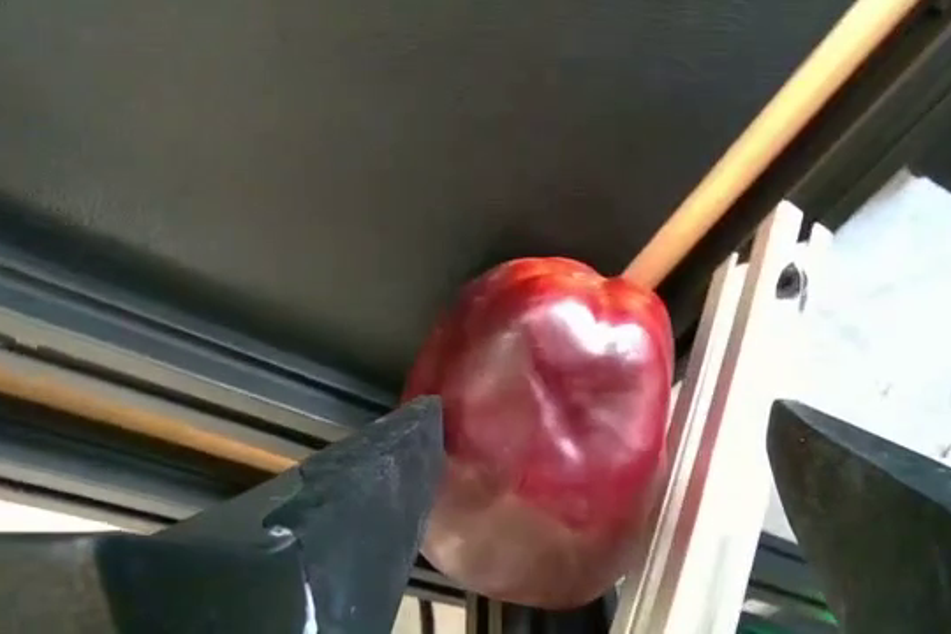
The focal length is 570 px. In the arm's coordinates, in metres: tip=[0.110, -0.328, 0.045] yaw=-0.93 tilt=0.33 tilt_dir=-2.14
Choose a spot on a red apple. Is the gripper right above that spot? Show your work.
Red apple: at (543, 423)
Where the gripper would land: (566, 339)
Error right in the picture: about -0.007 m
Error up in the picture: about -0.013 m
Picture right, in the arm's axes = (cos(yaw), sin(yaw)) = (cos(-0.93), sin(-0.93)) = (0.598, -0.802)
Picture up, in the arm's axes = (-sin(yaw), cos(yaw)) = (0.802, 0.598)
Move = error right * picture right + error up * picture up = -0.007 * (0.598, -0.802) + (-0.013) * (0.802, 0.598) = (-0.015, -0.002) m
Target = tip + move = (0.110, -0.328) + (-0.015, -0.002) = (0.095, -0.330) m
Length of the move = sqrt((-0.015)^2 + (-0.002)^2) = 0.015 m
Lined up (within 0.02 m)? 0.015 < 0.02, so yes
